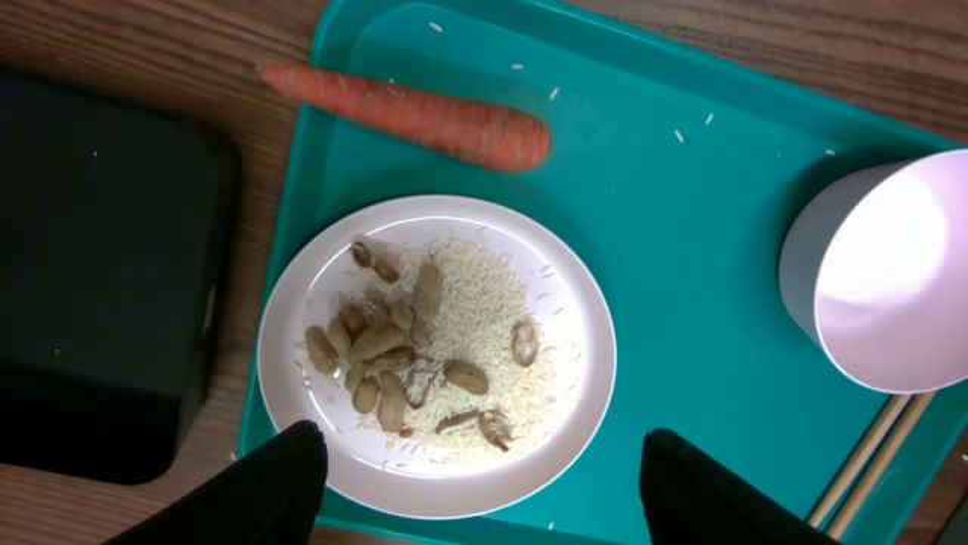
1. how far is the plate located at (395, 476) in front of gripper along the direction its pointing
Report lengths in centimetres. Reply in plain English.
Around 13.6 cm to go.
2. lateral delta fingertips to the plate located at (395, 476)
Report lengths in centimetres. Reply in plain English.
Just about 5.2 cm left.
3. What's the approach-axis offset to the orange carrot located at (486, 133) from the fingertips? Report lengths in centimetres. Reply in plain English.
Something like 15.1 cm.
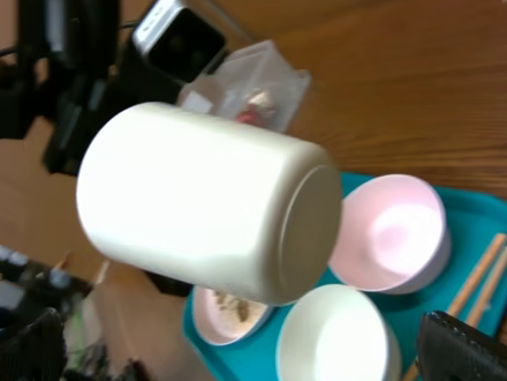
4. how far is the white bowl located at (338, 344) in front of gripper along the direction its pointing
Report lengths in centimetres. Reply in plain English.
Around 20.3 cm to go.
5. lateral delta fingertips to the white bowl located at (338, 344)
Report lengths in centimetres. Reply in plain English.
Just about 9.5 cm right.
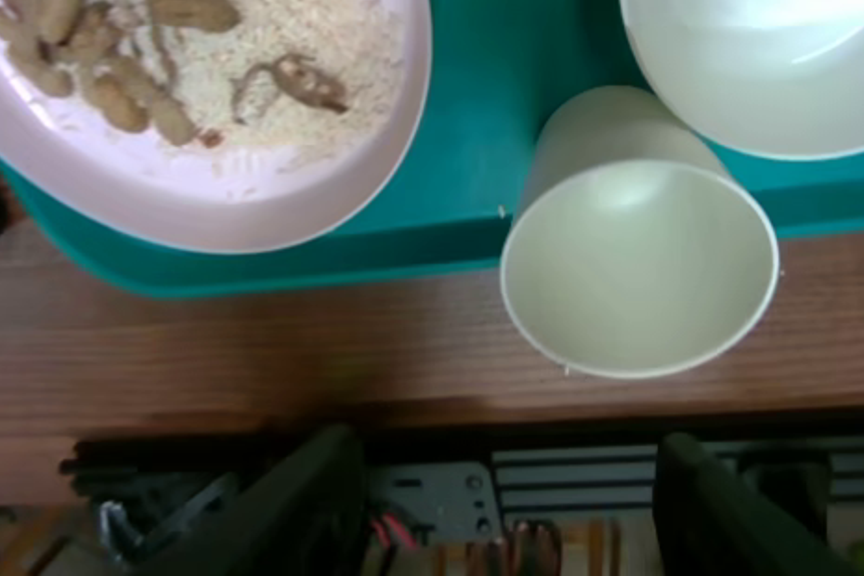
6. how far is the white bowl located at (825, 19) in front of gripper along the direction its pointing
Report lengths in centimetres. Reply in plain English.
Around 15.0 cm to go.
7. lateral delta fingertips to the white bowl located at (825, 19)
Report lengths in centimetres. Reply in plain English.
Just about 11.0 cm right.
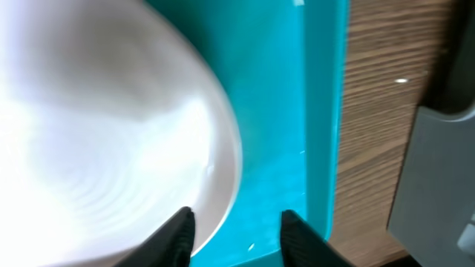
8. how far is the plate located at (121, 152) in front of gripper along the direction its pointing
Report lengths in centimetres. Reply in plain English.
Around 3.8 cm to go.
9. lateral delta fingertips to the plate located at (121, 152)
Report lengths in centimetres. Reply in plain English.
Just about 6.0 cm left.
